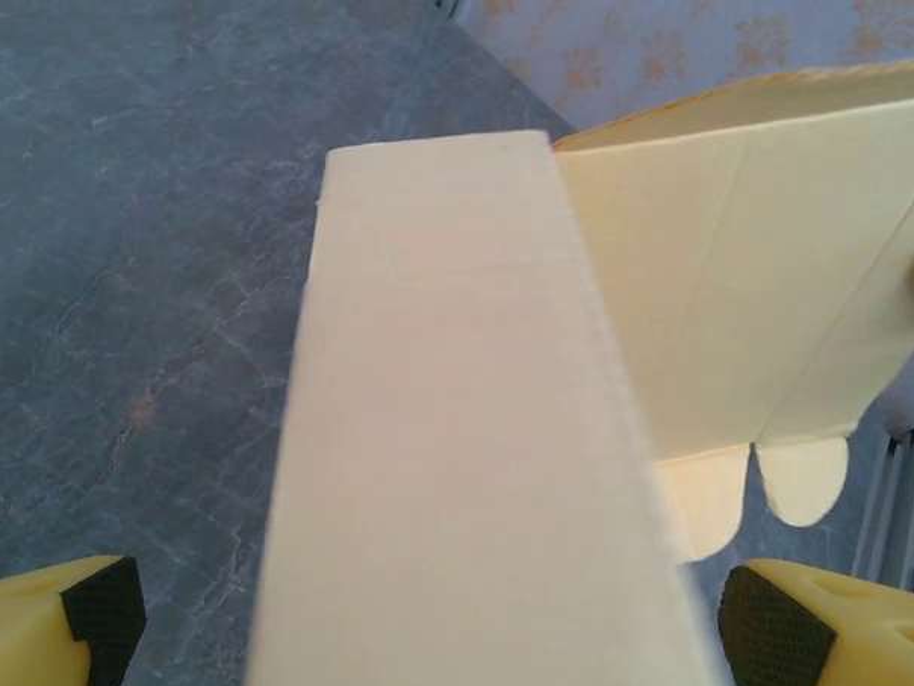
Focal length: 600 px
how much distance between gripper fingers and the cardboard @ column 469, row 564
Answer in mm.
About 39 mm
